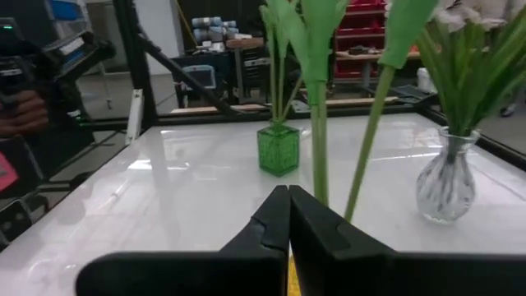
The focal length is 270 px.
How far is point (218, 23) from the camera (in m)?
2.63
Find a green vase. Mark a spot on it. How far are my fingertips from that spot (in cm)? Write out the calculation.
Where the fingertips would meet: pixel (290, 194), depth ≈ 10.9 cm
Green vase: pixel (278, 136), depth ≈ 43.0 cm
Ahead = object depth - fingertip depth = 43.0 - 10.9 = 32.1 cm
Right of the fingertips ≈ 1.2 cm
Down from the fingertips ≈ -3.9 cm
Total distance = √(ahead² + right² + down²) = √(32.1² + 1.2² + (-3.9)²) = 32.4 cm
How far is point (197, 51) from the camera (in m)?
2.71
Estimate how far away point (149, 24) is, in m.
4.63
